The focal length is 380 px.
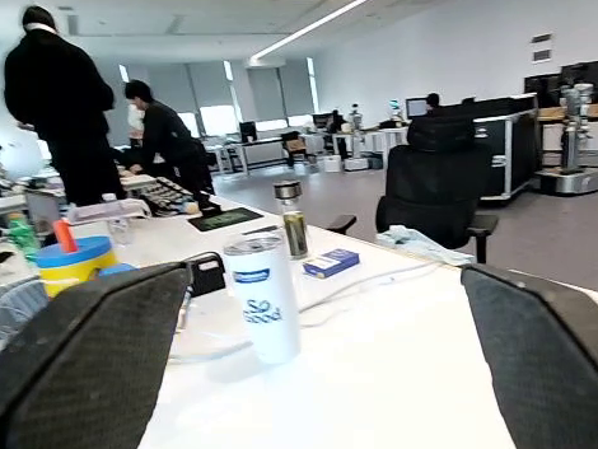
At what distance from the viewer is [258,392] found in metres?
0.43

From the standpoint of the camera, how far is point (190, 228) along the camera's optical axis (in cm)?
120.4

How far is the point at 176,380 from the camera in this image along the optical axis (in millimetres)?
481

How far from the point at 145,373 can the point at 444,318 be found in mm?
518

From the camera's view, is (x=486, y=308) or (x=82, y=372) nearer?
(x=82, y=372)

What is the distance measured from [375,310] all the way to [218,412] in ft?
0.89

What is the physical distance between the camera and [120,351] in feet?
0.23

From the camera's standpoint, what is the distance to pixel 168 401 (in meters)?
0.45

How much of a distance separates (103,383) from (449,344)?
18.84 inches

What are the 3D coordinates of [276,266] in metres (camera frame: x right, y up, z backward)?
(-0.027, -0.052, -0.471)

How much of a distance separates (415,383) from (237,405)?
19.9 centimetres

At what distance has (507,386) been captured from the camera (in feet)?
0.24

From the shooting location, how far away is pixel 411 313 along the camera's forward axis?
0.55 metres

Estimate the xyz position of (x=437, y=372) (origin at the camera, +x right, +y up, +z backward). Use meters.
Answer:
(0.157, -0.168, -0.422)

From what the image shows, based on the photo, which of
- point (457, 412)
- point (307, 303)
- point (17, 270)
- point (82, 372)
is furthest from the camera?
point (17, 270)

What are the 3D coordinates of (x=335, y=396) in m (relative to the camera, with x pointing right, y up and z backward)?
(0.040, -0.189, -0.410)

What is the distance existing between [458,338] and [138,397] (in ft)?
1.57

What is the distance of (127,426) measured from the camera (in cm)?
7.0

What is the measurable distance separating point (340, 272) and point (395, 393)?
333 millimetres

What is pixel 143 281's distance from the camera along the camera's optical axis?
3.09 inches

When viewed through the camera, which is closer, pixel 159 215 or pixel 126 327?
pixel 126 327

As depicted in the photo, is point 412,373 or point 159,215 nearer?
point 412,373

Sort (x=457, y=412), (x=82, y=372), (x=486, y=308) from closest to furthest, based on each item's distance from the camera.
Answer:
(x=82, y=372), (x=486, y=308), (x=457, y=412)
